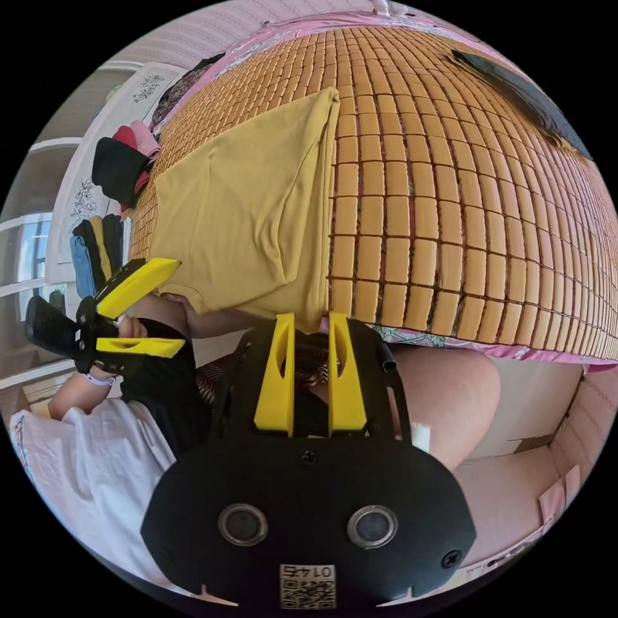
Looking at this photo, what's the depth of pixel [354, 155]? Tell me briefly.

Close to 132 mm.

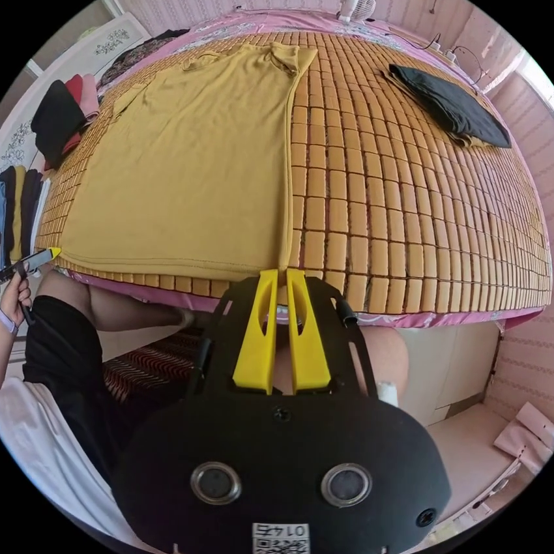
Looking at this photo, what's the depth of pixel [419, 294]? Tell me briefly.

Close to 163 mm.

